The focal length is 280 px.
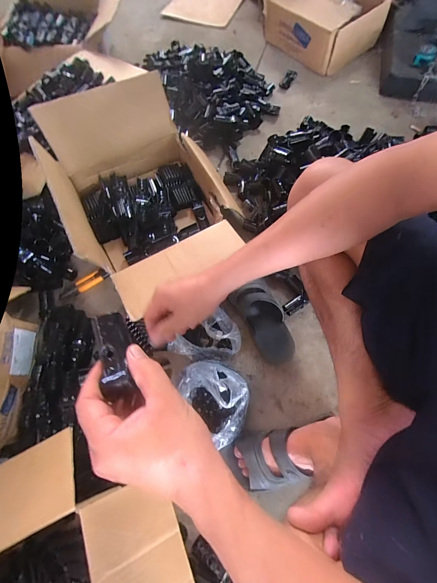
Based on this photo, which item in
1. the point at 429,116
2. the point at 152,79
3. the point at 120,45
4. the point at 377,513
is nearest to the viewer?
the point at 377,513

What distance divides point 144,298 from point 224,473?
42.5cm

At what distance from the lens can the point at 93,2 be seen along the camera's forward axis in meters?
1.383

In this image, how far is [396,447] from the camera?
0.348 metres

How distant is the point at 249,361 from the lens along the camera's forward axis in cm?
67.4

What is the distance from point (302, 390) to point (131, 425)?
1.688 ft

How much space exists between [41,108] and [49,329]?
0.518 meters

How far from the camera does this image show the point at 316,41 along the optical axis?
3.281 ft

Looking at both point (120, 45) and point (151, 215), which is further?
point (120, 45)

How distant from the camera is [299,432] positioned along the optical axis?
556mm

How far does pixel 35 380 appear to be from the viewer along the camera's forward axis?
654 mm

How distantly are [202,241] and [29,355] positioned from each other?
50.7 cm

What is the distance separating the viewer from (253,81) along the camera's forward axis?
102.3 centimetres

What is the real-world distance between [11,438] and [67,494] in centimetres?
25.4

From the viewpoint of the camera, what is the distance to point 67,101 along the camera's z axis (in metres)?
0.647

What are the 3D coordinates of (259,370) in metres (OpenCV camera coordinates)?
(0.098, 0.189, 0.664)

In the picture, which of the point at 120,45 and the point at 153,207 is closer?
the point at 153,207

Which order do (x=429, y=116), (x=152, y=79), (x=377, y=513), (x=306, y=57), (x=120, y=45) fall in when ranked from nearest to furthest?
(x=377, y=513), (x=152, y=79), (x=429, y=116), (x=306, y=57), (x=120, y=45)

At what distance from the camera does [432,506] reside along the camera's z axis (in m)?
0.300

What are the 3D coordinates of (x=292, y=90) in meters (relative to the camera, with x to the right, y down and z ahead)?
(0.271, -0.732, 1.008)

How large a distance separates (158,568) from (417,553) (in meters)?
0.378

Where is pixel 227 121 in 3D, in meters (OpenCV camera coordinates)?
(0.031, -0.560, 0.913)

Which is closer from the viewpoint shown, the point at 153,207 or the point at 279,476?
the point at 279,476
